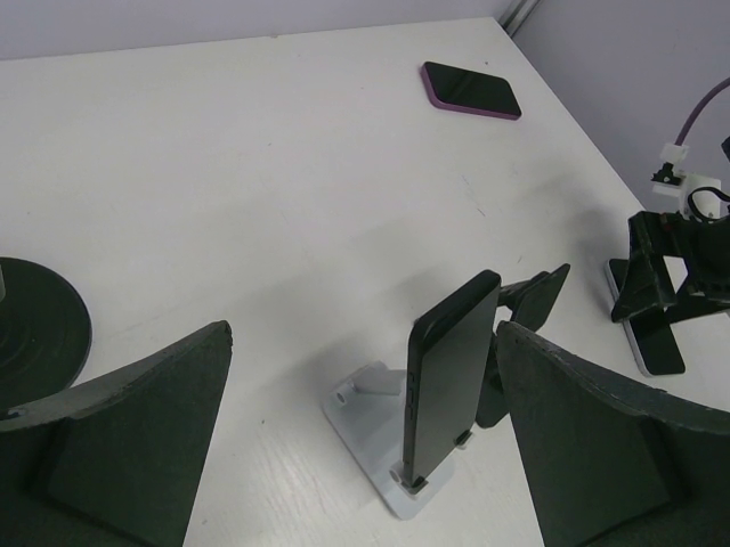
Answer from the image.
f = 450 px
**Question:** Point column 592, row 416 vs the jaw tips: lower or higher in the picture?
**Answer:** lower

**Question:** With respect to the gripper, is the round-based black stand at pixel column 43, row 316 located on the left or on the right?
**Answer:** left

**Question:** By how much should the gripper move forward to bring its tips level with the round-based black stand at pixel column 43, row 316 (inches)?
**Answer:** 3

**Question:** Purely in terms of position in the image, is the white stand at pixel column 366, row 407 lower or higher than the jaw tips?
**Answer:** lower

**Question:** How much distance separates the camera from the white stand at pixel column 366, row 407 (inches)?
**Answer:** 14

